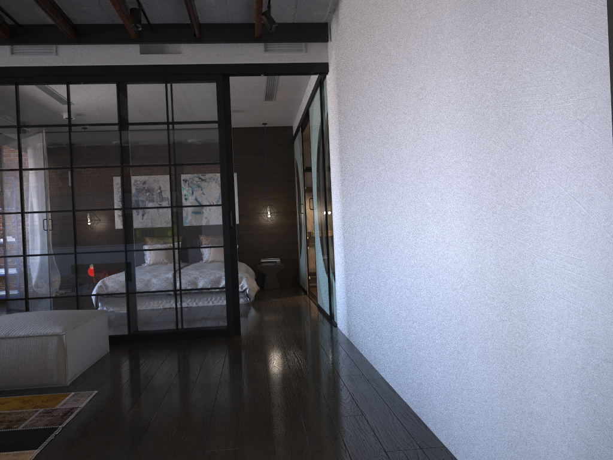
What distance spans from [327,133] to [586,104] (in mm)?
4150

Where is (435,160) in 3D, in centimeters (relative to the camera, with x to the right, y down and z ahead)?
(53, -30, 217)

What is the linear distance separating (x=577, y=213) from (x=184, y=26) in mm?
4049

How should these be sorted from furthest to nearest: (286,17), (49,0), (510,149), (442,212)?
(286,17) > (49,0) > (442,212) > (510,149)

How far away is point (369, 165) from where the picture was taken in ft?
11.1

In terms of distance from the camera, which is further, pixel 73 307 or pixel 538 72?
pixel 73 307

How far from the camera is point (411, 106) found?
2.46 meters

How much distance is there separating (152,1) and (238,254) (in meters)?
5.36

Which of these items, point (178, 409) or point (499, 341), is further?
point (178, 409)

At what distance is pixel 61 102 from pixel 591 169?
456cm

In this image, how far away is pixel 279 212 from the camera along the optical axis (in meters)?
9.06

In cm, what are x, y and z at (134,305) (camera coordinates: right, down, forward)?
(-152, 64, 471)

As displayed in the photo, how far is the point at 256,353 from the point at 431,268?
216 centimetres

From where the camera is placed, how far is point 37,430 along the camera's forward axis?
258 centimetres

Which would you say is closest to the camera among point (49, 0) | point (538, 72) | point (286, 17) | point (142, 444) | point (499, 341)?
point (538, 72)

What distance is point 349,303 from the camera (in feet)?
14.2

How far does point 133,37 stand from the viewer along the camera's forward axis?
175 inches

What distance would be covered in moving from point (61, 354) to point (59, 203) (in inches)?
68.6

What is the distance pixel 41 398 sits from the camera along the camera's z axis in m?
3.11

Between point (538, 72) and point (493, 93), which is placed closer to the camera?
point (538, 72)

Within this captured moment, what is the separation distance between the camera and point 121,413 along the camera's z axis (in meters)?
2.80

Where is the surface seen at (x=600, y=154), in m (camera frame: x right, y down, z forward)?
(0.64, -0.17, 1.15)

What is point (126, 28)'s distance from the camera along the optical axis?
4462 mm
